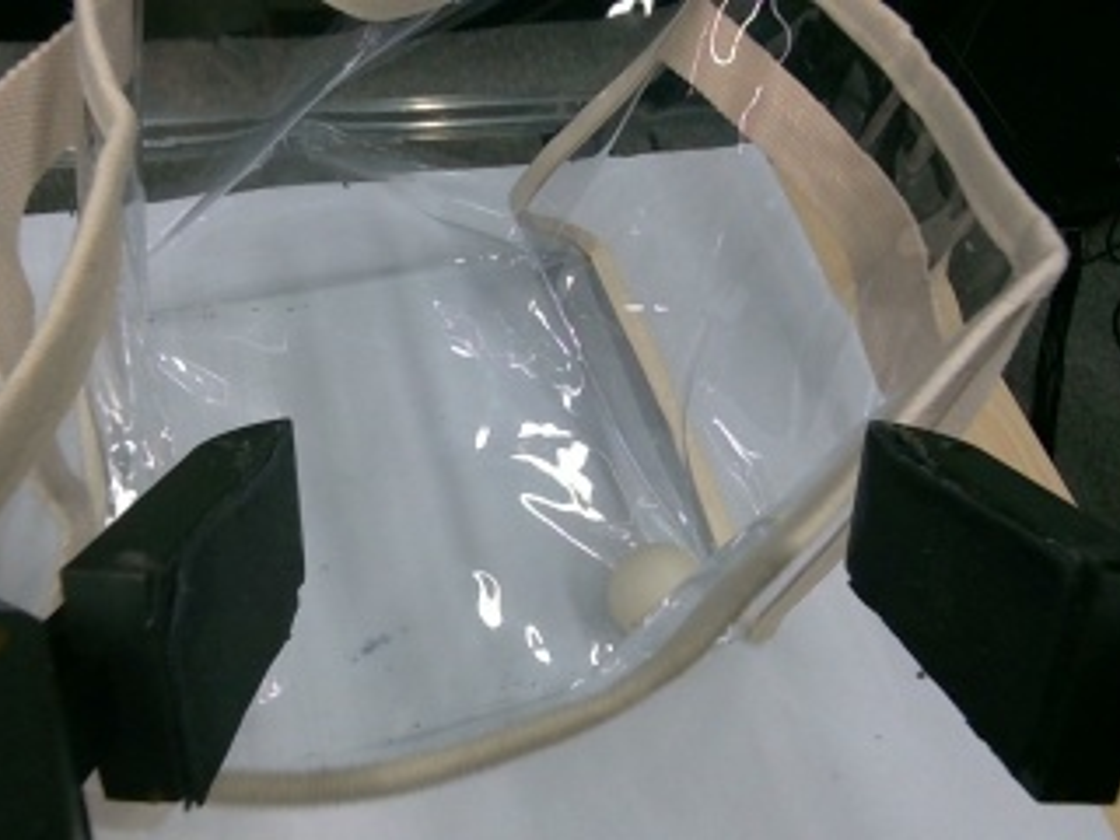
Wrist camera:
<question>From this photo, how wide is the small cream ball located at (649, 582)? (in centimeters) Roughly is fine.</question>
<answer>It's about 2cm across.</answer>
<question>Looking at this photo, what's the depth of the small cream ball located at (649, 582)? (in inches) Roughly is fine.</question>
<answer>Around 13in.</answer>
